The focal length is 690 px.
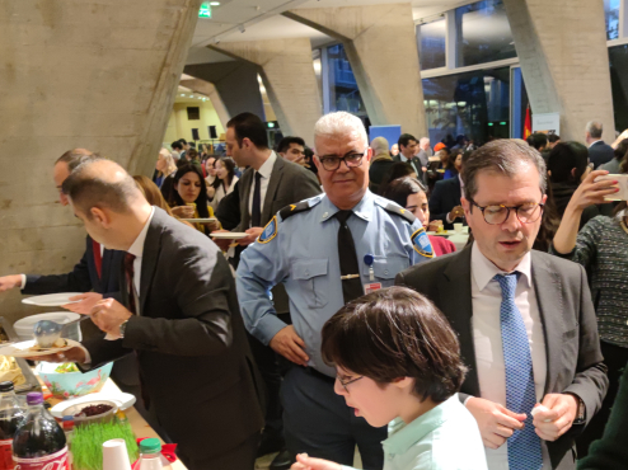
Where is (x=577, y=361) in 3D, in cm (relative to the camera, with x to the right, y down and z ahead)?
(75, 36, 189)

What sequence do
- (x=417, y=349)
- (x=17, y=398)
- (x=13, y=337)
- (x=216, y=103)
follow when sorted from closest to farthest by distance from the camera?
1. (x=417, y=349)
2. (x=17, y=398)
3. (x=13, y=337)
4. (x=216, y=103)

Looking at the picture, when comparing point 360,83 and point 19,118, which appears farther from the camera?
point 360,83

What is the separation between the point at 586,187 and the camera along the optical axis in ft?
7.81

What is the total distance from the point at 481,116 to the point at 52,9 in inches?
568

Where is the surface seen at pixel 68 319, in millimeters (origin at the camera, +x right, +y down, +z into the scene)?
(-1027, 358, 2937)

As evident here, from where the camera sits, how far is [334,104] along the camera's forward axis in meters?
23.2

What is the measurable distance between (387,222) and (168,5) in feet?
7.10

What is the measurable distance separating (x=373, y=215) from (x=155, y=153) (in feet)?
6.60

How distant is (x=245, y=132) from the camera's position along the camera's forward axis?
4.69 metres

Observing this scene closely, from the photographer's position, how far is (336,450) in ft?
7.72

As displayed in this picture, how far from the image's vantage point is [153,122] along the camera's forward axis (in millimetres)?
4032

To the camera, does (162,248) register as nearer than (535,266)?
No

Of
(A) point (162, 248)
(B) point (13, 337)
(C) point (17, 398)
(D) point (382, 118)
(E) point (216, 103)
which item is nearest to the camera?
(C) point (17, 398)

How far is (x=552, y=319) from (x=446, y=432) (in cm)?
69

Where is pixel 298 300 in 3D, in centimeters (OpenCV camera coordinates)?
(-6, 24, 251)

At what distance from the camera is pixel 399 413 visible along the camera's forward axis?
4.38 feet

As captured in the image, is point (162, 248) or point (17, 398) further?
point (162, 248)

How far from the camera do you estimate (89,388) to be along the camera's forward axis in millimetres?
2229

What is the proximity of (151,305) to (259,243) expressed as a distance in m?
0.51

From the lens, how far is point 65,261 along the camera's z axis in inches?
154

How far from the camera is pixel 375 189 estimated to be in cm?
552

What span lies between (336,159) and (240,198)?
2790mm
